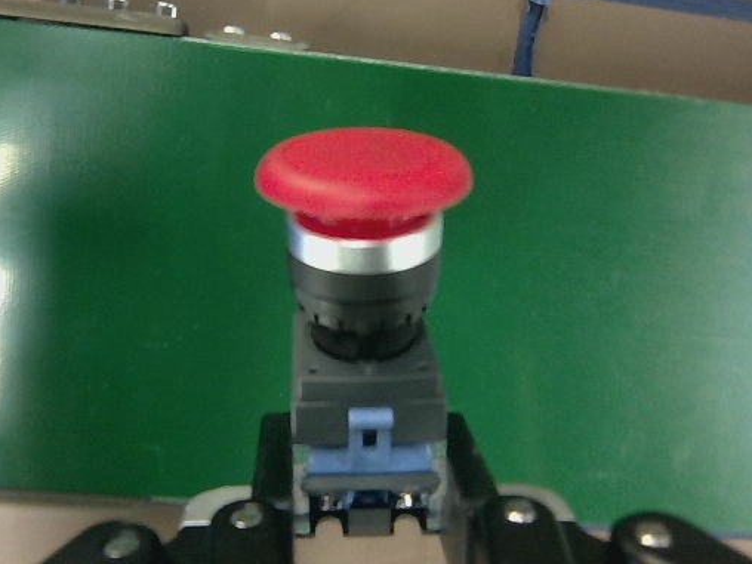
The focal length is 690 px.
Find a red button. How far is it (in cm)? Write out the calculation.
Location: (354, 182)
Edge pixels: (255, 182), (471, 182)
Size in pixels = 471 - 255 = 216 px
Physical size ≈ 4.4 cm
Distance = focal length · physical size / size in pixels = 690 · 4.4 / 216 = 14.1 cm
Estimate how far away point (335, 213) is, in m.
0.13
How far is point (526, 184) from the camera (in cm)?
22.2
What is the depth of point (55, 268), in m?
0.21
